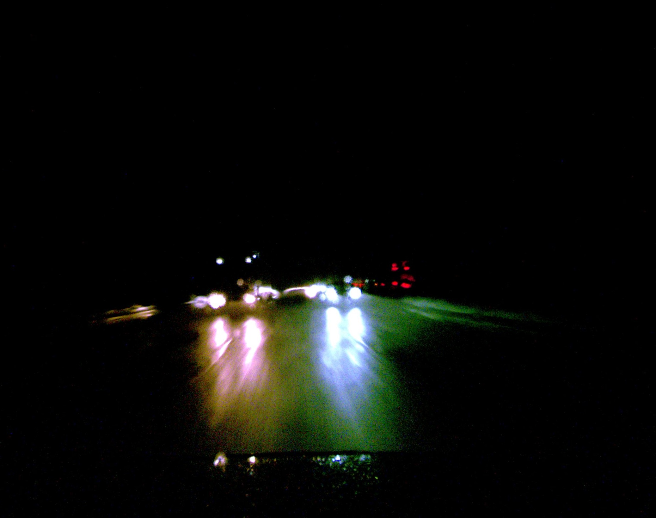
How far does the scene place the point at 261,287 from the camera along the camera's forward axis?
23.6m

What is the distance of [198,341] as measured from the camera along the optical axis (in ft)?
31.7

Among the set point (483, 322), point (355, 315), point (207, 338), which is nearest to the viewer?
point (207, 338)

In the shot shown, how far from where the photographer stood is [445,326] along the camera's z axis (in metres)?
11.9

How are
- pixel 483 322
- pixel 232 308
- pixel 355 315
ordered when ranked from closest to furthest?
1. pixel 483 322
2. pixel 355 315
3. pixel 232 308

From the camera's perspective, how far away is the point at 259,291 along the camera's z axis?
23.1 meters

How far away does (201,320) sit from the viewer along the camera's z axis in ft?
55.8

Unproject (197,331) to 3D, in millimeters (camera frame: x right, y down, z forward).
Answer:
(-5301, 2898, 12382)

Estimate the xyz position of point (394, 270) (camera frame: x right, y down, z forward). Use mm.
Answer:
(12645, 2277, 63011)

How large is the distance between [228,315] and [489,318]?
14279 mm

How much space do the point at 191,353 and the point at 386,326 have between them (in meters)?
7.36

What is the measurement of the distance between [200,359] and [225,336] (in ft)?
12.0

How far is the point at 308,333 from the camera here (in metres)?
11.0

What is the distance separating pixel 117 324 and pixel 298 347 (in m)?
7.57

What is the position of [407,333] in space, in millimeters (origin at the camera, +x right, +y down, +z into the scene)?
(2624, 2462, 10803)

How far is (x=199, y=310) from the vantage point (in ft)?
72.2

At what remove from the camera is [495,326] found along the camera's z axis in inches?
433

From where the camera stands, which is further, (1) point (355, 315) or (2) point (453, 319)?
(1) point (355, 315)

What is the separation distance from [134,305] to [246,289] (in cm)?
721

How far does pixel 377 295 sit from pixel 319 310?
782 centimetres

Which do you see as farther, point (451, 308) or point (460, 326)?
point (451, 308)

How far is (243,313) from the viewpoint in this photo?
68.7 ft

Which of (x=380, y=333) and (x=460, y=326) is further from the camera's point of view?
(x=460, y=326)
